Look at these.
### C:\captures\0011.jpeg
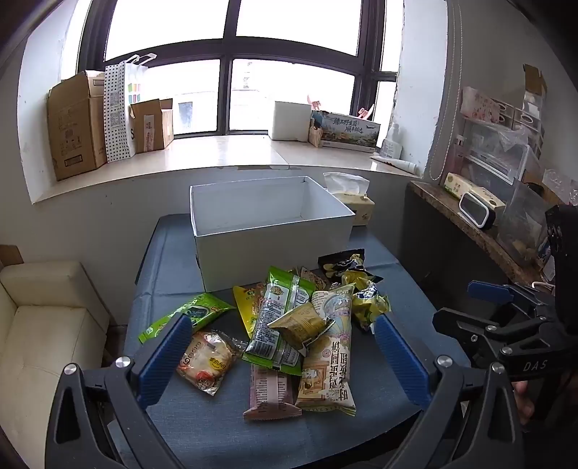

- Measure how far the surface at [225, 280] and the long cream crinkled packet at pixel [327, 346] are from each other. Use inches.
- Around 8.0 inches.
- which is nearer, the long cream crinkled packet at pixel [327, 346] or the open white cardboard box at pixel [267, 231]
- The long cream crinkled packet.
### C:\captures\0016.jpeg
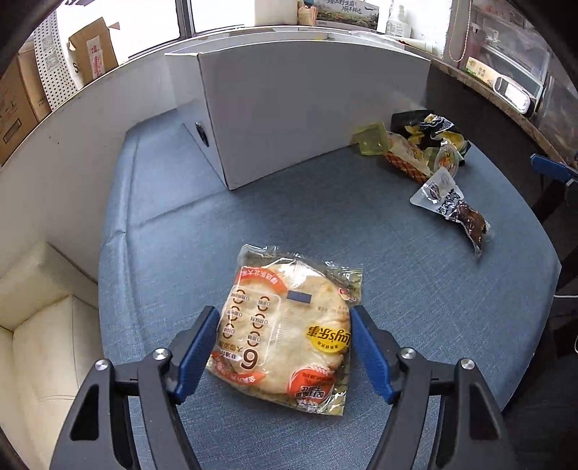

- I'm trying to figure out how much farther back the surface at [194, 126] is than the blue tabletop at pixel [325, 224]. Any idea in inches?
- Around 1.2 inches.
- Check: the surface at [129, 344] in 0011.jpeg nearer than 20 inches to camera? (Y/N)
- Y.
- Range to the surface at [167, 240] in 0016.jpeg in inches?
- Around 6.3 inches.
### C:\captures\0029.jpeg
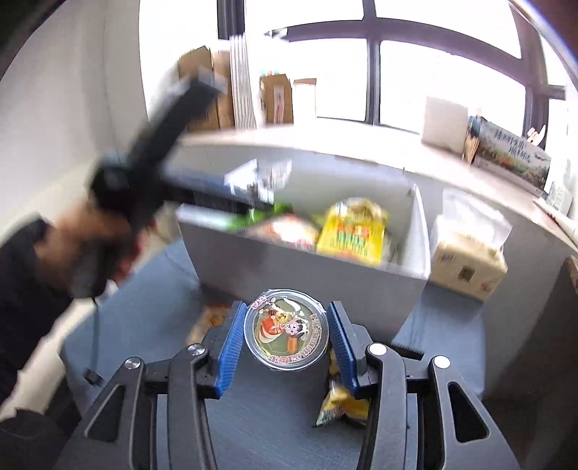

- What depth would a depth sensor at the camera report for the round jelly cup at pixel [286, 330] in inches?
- Around 4.7 inches.
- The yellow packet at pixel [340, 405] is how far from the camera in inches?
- Around 6.1 inches.
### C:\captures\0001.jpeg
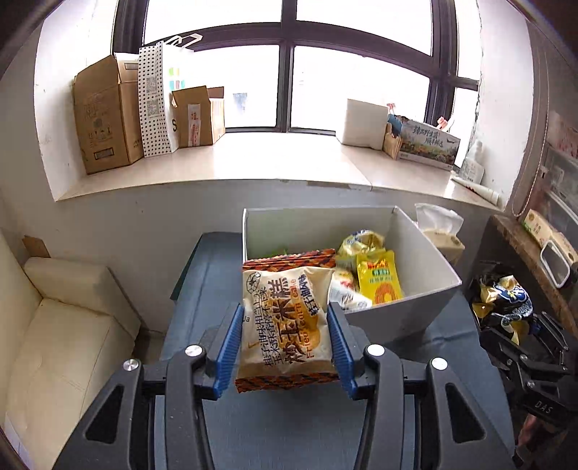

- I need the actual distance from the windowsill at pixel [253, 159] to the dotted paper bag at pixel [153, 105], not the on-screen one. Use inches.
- Around 15.6 inches.
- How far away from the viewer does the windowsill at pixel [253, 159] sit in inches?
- Around 20.5 inches.
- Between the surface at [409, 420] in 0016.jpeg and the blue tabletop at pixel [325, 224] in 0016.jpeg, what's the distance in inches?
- Around 5.6 inches.
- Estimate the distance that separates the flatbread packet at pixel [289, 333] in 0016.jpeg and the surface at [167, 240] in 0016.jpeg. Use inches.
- Around 4.7 inches.
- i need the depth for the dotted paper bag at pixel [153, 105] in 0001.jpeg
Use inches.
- Around 19.2 inches.
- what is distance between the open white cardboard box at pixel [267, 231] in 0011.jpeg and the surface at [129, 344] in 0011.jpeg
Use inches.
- Around 11.5 inches.
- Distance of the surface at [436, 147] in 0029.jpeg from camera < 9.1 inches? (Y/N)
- N.
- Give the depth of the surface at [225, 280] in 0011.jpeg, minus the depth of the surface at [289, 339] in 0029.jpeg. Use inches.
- 9.9 inches.
